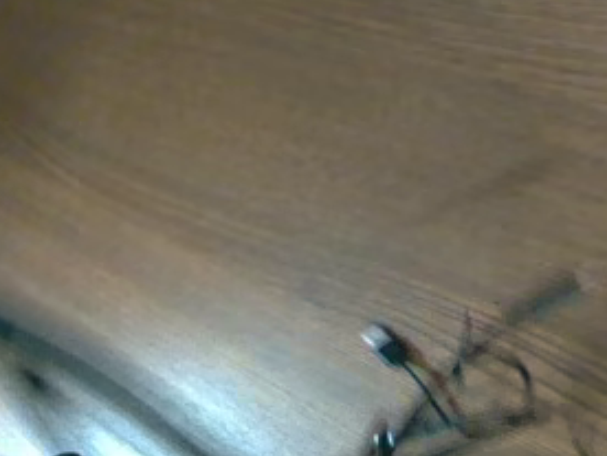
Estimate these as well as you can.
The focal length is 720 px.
**Question:** Give me the depth of the spot at pixel 97,183. No need to be exact. Answer in a sentence.
**Answer:** I'd say 631 mm.

**Question:** Give me the depth of the spot at pixel 467,375. No need to be exact. Answer in a sentence.
**Answer:** I'd say 407 mm.

**Question:** Give me the depth of the spot at pixel 31,395. No need to be exact. Answer in a sentence.
**Answer:** I'd say 637 mm.

**Question:** Give me the depth of the spot at pixel 38,157. No need to be exact. Answer in a sentence.
**Answer:** I'd say 689 mm.

**Question:** Give me the depth of the spot at pixel 276,294. No need to be exact. Answer in a sentence.
**Answer:** I'd say 499 mm.

**Question:** Give me the depth of the spot at pixel 146,247. No need to be exact. Answer in a sentence.
**Answer:** I'd say 583 mm.

**Question:** How far away from the viewer does the spot at pixel 460,276 sit? No need to be exact. Tell me briefly.
**Answer:** Close to 420 mm.

